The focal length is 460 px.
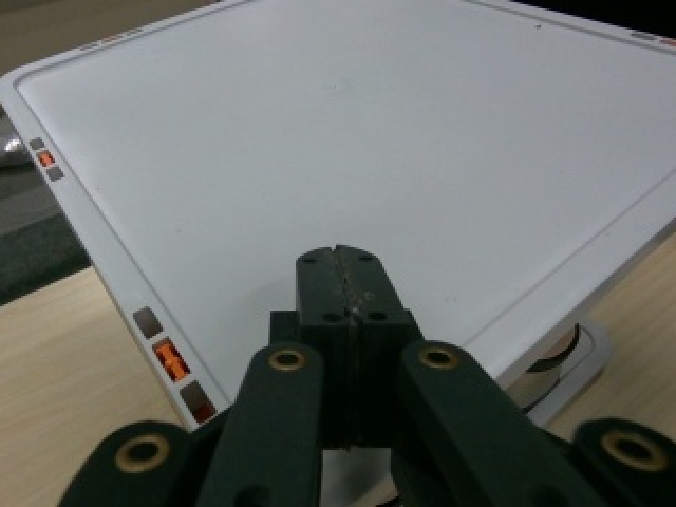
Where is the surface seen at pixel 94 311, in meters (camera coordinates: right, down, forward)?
(-0.182, 0.043, 0.324)

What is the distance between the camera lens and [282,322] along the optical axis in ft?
0.300

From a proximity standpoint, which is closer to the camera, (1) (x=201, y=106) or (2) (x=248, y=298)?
(2) (x=248, y=298)

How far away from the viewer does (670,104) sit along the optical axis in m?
0.195

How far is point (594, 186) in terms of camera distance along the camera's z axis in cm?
15.7

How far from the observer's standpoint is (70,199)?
0.158 m

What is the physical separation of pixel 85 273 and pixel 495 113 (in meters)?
0.319

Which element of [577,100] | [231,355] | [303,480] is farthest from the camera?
[577,100]

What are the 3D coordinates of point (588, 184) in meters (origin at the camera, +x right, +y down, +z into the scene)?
(0.082, -0.023, 0.158)

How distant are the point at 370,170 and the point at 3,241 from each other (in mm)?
1586

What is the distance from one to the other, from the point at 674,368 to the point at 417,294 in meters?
0.251

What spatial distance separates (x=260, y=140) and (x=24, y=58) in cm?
142.6

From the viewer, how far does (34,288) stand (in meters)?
1.203

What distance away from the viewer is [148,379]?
0.936 ft

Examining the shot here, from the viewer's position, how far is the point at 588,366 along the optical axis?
0.897 ft

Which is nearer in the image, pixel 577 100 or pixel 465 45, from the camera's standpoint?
pixel 577 100

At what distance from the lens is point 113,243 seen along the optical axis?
137 mm

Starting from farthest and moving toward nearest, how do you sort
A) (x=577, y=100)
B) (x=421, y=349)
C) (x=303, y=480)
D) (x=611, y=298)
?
(x=611, y=298) → (x=577, y=100) → (x=421, y=349) → (x=303, y=480)

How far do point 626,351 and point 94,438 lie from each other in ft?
1.066

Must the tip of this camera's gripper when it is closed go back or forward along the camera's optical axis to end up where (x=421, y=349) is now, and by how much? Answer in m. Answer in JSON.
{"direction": "back", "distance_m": 0.039}

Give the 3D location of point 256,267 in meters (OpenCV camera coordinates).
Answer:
(-0.023, 0.004, 0.130)

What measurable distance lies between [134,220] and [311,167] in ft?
0.221

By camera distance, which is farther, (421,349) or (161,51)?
(161,51)

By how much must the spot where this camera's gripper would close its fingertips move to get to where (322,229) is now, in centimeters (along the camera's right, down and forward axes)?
(-0.5, -1.4, 3.3)

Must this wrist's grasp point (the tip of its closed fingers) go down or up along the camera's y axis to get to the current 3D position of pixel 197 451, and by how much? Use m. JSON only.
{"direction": "down", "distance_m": 0.019}

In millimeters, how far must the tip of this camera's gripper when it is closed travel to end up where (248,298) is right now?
24

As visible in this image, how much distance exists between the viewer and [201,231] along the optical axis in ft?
0.482
